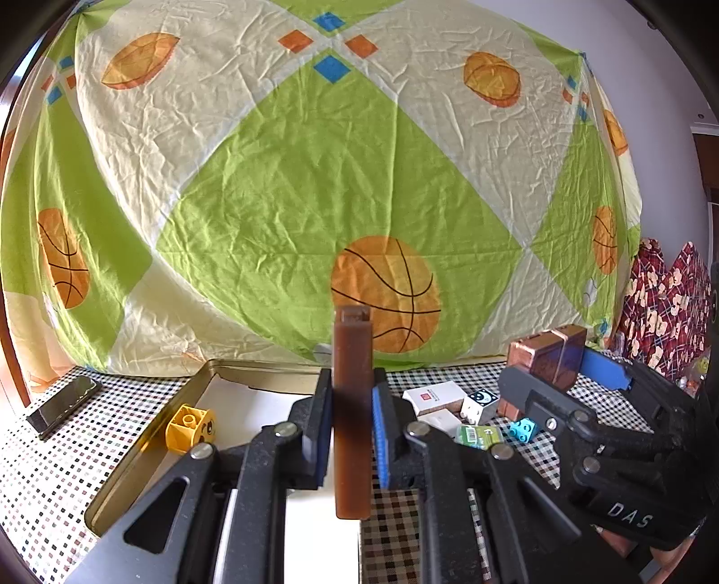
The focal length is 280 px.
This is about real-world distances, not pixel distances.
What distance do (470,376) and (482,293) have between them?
0.137 m

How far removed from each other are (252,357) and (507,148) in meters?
0.503

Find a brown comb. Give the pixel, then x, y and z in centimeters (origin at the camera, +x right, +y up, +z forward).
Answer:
(352, 414), at (0.0, -4.3, 10.4)

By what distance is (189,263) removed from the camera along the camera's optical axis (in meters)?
0.296

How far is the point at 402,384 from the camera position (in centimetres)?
38.9

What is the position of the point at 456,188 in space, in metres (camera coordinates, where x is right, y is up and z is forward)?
(0.142, 0.160, 0.326)

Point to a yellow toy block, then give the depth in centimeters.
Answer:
(191,426), 21.2 centimeters

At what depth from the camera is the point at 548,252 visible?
38.3 cm

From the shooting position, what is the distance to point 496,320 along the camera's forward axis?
1.298 ft

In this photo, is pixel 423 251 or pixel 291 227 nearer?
pixel 291 227

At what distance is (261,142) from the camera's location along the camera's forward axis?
264mm

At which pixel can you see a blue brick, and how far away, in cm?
(523, 429), 24.9 cm

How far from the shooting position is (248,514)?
45 mm

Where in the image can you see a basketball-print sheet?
(314,179)

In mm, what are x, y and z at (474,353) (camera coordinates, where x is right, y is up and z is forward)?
(202, -77, 412)

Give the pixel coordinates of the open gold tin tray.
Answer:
(135,453)

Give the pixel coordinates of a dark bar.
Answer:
[63, 406]

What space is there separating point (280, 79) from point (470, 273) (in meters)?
0.368

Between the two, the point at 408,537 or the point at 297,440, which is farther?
the point at 408,537

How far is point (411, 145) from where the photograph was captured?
0.300 m

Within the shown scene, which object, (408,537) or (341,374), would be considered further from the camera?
(408,537)

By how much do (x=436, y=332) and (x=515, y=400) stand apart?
27.5cm

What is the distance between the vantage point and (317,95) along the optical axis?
26.1 cm
